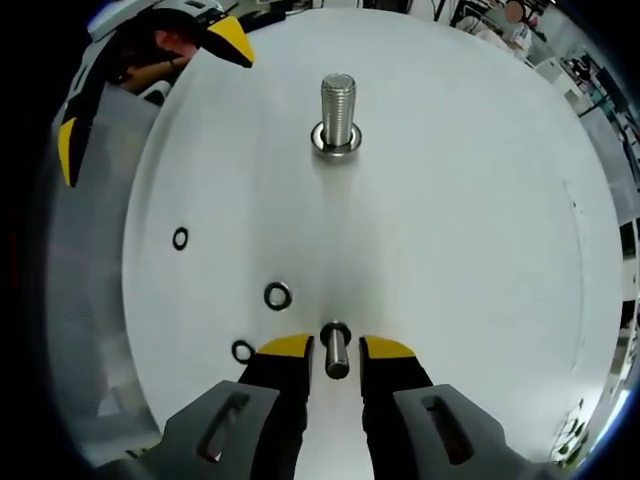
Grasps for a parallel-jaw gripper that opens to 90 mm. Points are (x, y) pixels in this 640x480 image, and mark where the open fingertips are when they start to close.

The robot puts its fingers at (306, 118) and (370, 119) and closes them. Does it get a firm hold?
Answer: Yes

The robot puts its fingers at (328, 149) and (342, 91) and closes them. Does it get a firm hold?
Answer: Yes

